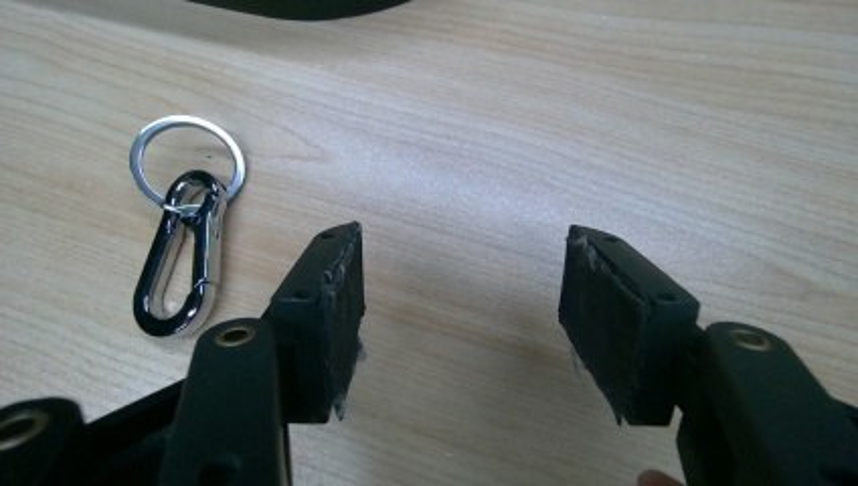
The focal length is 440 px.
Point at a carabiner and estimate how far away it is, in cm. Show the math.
Position in the image: (191, 217)
Opposite edges: (162, 335), (212, 177)
Apparent span = √((212 − 162)² + (335 − 177)²) = 166 px
True span ≈ 4.6 cm
Depth = focal length × true span / apparent span = 440 × 4.6 / 166 = 12.2 cm
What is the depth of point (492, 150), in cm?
13.3
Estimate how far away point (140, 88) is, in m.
0.148
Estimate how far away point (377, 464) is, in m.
0.108
